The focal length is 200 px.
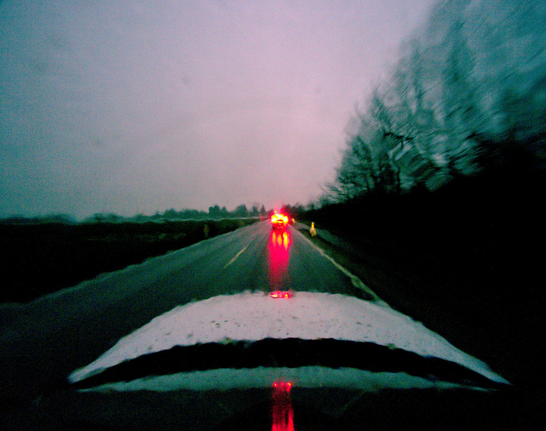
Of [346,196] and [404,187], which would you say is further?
[346,196]

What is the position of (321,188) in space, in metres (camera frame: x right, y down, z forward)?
(6.88, -3.86, 31.56)

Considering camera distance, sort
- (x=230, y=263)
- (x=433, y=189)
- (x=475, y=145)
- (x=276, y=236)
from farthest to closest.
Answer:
1. (x=276, y=236)
2. (x=433, y=189)
3. (x=475, y=145)
4. (x=230, y=263)

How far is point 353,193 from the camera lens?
64.7 ft

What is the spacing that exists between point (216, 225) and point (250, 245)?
65.6 feet

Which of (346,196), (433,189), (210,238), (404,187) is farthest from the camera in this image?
(346,196)

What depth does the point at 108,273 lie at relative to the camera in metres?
6.59

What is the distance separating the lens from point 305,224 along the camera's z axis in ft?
54.1

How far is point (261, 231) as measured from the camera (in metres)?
19.6

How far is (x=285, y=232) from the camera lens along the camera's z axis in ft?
74.2

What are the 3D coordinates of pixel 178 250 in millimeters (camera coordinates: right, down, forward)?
(-4900, 1789, 10211)

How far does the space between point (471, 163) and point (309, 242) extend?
7777 mm

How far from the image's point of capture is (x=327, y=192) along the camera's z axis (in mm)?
31405

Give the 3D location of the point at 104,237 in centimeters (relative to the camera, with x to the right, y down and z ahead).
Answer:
(-2614, 347, 3104)

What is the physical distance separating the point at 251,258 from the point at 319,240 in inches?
285

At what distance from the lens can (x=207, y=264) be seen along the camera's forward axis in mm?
6611

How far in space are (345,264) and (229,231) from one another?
60.8 ft

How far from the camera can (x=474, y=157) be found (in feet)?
29.2

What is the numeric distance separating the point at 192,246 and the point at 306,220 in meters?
8.77

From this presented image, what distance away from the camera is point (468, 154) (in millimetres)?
7666

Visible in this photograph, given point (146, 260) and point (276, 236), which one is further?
point (276, 236)

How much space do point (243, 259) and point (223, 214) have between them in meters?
28.0

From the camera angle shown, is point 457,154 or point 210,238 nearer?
point 457,154
